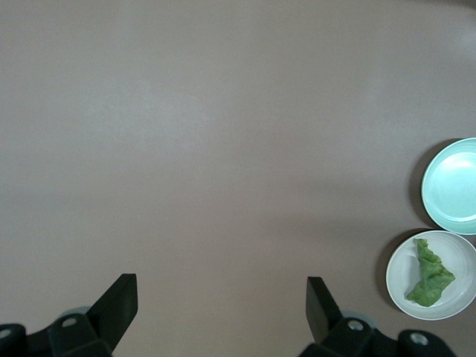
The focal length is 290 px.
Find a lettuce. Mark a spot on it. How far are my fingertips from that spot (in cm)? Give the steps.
Where the fingertips would meet: pixel (222, 290), depth ≈ 16.4 cm
Lettuce: pixel (429, 274), depth ≈ 59.6 cm
Ahead = object depth − fingertip depth = 59.6 − 16.4 = 43.2 cm
Right of the fingertips ≈ 40.5 cm
Down from the fingertips ≈ 13.2 cm
Straight-line distance = √(ahead² + right² + down²) = √(43.2² + 40.5² + 13.2²) = 60.7 cm
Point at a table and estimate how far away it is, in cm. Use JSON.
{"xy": [222, 301], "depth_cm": 64.2}
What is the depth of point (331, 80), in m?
0.58
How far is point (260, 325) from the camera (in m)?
0.65
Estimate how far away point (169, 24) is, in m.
0.57
